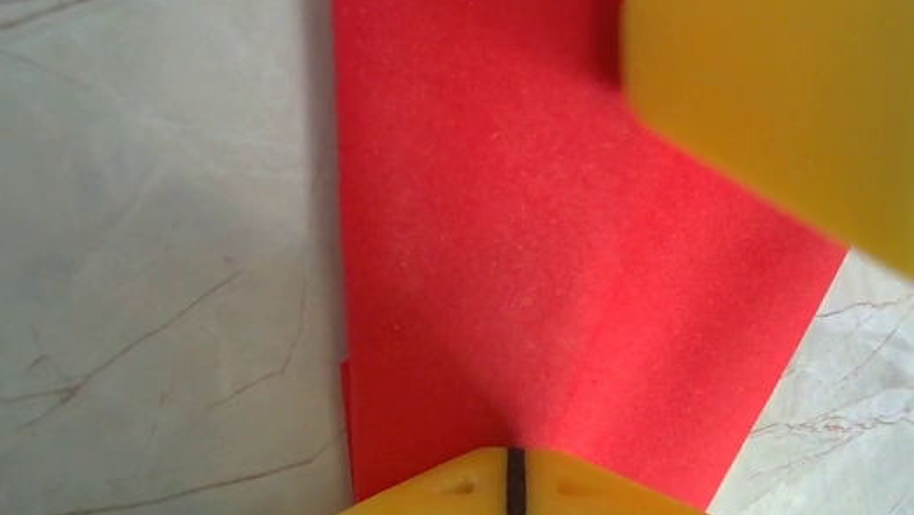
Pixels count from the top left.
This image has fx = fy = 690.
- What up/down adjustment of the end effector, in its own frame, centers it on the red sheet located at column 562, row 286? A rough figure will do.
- It's 1 in up in the gripper's frame.
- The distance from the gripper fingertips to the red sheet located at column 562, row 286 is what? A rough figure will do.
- 1 in from the fingertips.
